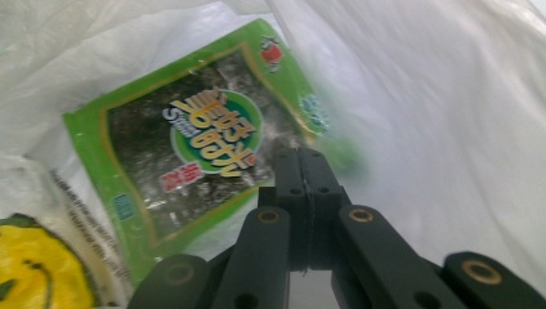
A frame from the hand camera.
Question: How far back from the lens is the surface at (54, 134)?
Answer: Roughly 17.2 centimetres.

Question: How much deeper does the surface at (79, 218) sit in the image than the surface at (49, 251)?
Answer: Roughly 2.5 centimetres.

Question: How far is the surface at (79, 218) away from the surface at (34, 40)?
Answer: Roughly 14.1 centimetres.

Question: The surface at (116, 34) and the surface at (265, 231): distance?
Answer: Roughly 19.8 centimetres.

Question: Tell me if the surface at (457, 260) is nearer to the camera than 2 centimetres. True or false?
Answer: False.

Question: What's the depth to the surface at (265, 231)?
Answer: Roughly 6.6 centimetres.

